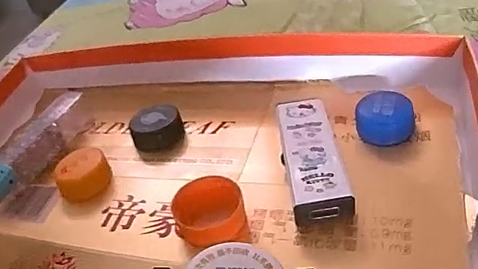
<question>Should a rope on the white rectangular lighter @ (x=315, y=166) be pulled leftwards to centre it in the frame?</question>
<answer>yes</answer>
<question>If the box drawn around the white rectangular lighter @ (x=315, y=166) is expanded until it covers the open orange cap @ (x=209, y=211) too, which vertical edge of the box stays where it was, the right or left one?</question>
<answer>right</answer>
